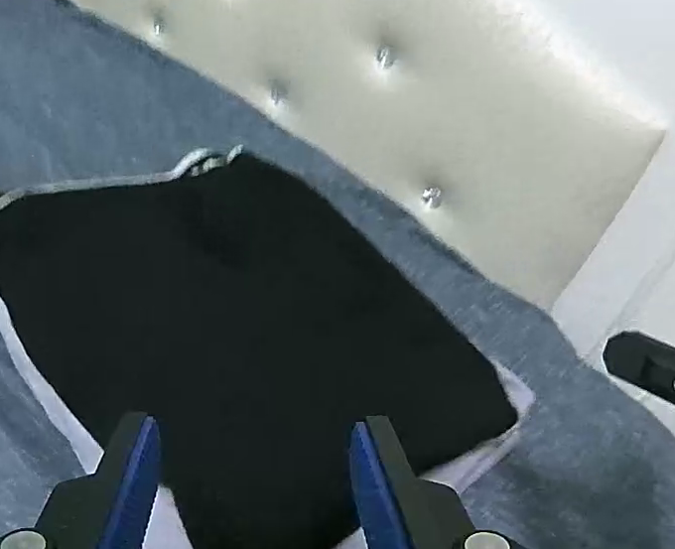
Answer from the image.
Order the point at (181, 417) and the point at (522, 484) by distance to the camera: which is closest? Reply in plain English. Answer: It's the point at (181, 417).
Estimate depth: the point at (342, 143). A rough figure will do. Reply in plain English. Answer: Looks like 57 cm.
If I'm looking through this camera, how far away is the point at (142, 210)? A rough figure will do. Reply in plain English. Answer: Roughly 35 cm from the viewpoint.
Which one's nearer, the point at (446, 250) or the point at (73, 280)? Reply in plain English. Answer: The point at (73, 280) is nearer the lens.
